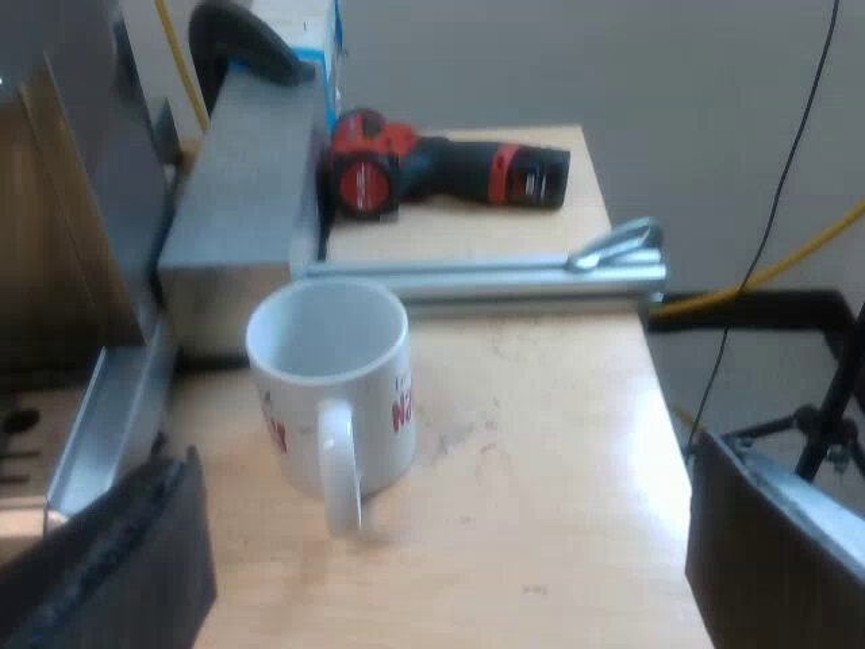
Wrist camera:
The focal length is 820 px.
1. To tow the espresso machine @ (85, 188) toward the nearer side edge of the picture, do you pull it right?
No.
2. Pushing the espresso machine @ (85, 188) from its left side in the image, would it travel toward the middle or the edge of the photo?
The middle.
